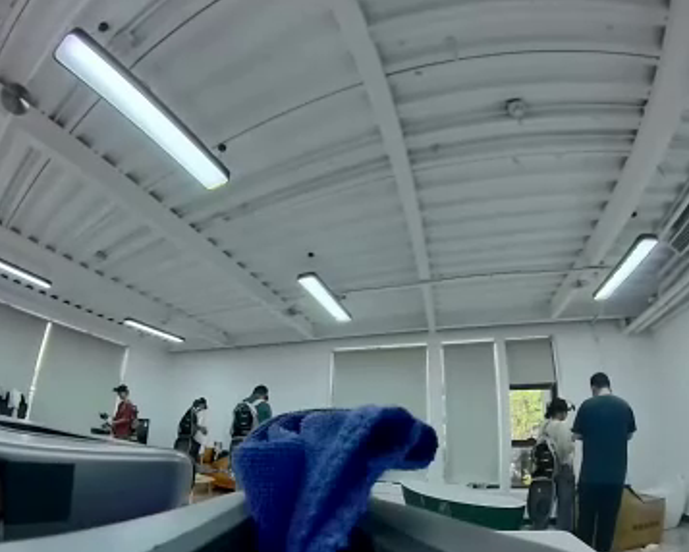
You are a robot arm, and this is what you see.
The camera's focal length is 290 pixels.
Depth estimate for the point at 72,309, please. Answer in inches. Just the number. 151.1
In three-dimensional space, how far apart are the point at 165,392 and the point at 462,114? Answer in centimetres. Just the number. 629.9
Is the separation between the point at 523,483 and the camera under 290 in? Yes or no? yes
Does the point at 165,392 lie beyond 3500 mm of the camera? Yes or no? yes
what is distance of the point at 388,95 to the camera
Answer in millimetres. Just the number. 1543
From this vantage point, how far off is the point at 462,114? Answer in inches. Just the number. 69.4
